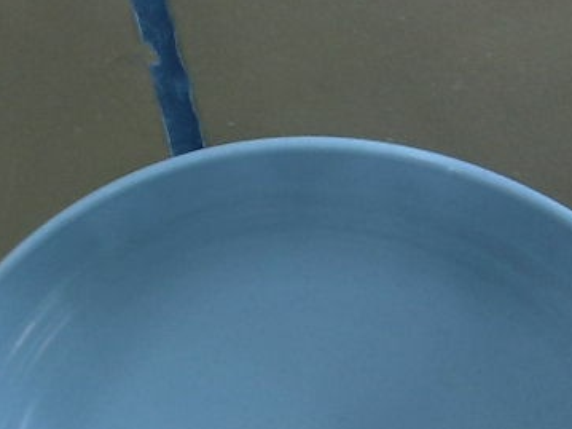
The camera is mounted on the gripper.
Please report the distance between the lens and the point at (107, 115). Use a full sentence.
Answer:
The camera sees the point at (107, 115) at a depth of 198 mm.
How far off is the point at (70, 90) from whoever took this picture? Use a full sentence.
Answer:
Measured from the camera, the point at (70, 90) is 200 mm away.
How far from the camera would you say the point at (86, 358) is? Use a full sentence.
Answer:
In camera coordinates, the point at (86, 358) has a depth of 184 mm.
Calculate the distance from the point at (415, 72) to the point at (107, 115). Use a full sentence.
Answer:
The point at (107, 115) lies at a distance from the point at (415, 72) of about 82 mm.
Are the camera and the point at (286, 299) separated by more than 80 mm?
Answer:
Yes.
